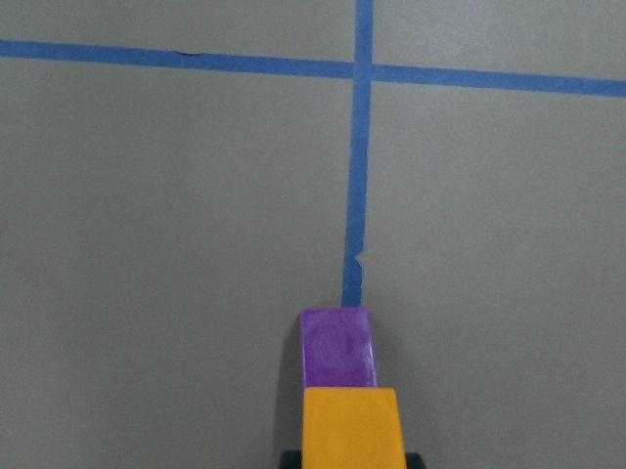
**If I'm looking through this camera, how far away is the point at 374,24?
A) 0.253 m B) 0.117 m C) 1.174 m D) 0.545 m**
A) 0.253 m

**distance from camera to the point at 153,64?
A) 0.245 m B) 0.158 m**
A) 0.245 m

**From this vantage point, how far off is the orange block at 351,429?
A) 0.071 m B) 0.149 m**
B) 0.149 m

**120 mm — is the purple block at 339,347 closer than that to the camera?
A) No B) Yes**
A) No

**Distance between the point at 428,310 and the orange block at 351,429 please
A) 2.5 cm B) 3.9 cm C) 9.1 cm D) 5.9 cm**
C) 9.1 cm

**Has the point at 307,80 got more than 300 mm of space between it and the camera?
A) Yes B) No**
B) No

